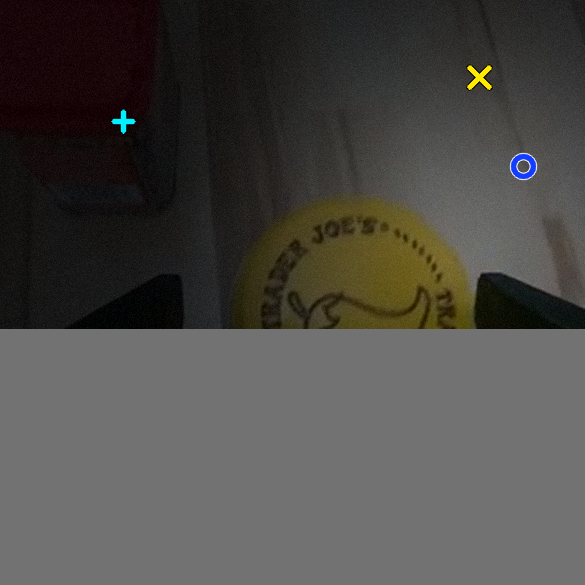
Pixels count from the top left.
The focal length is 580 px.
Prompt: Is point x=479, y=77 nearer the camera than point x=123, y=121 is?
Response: no

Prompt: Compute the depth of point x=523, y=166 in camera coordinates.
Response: 25.0 centimeters

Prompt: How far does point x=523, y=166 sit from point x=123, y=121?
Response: 17.4 centimeters

